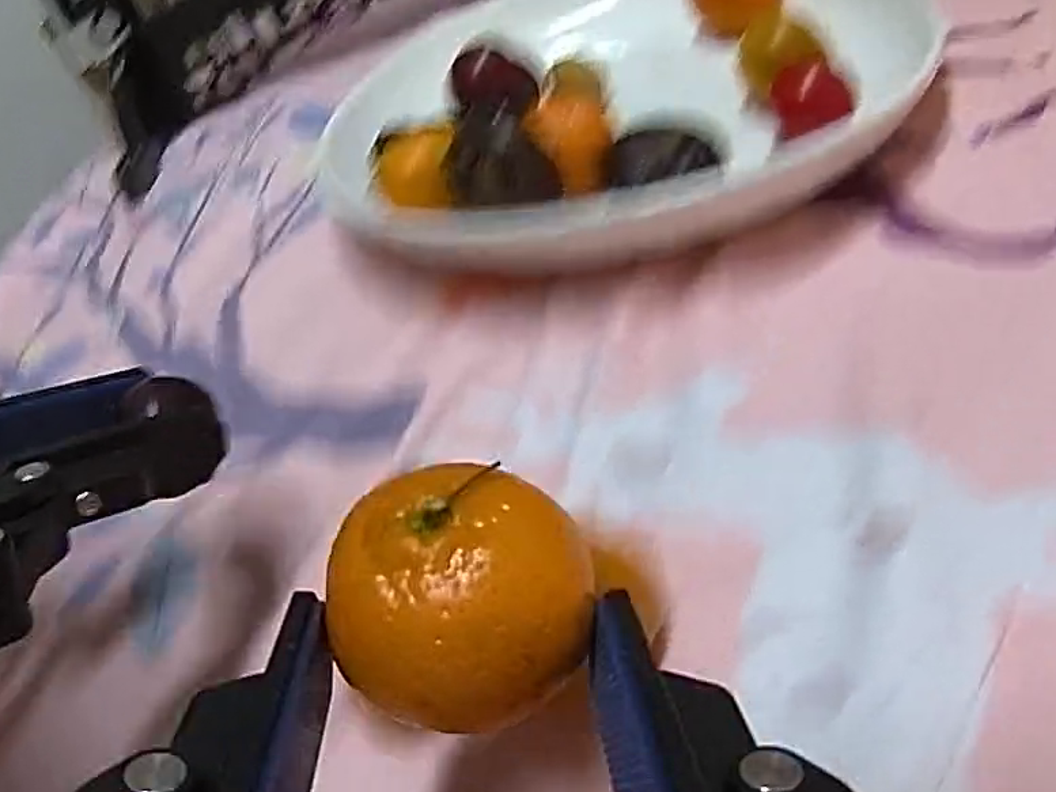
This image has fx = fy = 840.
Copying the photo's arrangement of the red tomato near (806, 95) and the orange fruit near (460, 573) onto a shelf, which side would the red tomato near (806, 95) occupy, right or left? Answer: right
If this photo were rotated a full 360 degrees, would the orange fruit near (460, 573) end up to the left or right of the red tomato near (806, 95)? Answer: left
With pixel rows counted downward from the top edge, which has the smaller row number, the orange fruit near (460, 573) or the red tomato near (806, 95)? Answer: the red tomato
